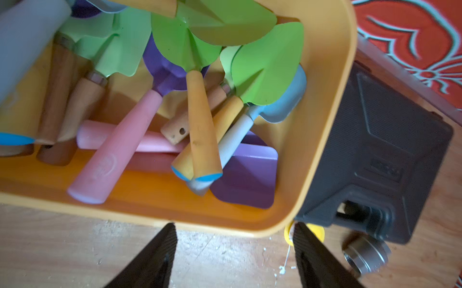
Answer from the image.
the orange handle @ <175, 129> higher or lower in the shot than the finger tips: higher
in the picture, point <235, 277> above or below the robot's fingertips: below
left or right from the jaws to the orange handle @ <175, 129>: left
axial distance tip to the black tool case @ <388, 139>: 0.120 m
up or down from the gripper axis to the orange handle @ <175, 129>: up
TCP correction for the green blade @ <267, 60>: right 0.041 m, up 0.079 m
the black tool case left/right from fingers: right 0.197 m
